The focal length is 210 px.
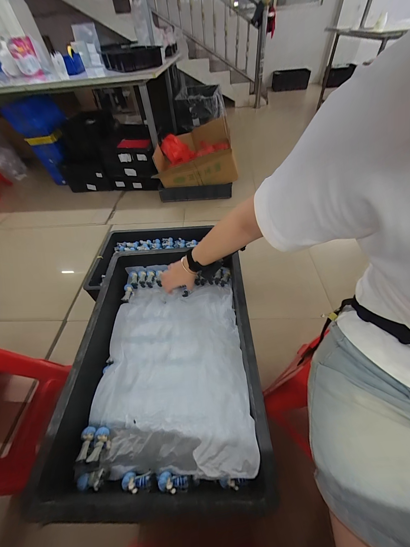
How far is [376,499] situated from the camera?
238mm

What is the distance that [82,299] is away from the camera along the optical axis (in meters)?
1.126

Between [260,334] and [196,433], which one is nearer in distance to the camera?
[196,433]

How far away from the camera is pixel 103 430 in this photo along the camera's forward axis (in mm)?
443

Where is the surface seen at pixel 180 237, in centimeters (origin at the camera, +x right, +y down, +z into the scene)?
(-13.3, -19.5, 112.7)

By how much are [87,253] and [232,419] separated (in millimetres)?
1665

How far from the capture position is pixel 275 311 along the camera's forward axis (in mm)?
994

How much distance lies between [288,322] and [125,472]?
782mm

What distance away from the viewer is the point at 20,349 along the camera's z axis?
0.941 meters

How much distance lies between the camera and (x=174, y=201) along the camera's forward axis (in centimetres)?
165.6

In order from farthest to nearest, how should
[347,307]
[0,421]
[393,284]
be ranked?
[0,421] > [347,307] > [393,284]

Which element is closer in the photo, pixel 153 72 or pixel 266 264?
pixel 266 264

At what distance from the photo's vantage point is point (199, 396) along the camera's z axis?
1.503 ft

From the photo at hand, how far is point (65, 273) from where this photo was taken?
1705 millimetres

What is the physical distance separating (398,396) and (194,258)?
419mm

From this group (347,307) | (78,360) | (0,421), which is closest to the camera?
(347,307)

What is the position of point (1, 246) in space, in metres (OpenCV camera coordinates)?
(-1.481, -0.204, 1.523)

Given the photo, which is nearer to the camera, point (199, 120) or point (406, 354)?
point (406, 354)

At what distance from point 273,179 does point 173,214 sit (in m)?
1.295

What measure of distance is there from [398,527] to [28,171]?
276.6 centimetres

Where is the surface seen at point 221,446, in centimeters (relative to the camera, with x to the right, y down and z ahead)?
(2.9, 30.8, 37.8)

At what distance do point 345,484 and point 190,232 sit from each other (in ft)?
3.309

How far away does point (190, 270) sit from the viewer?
0.551 m
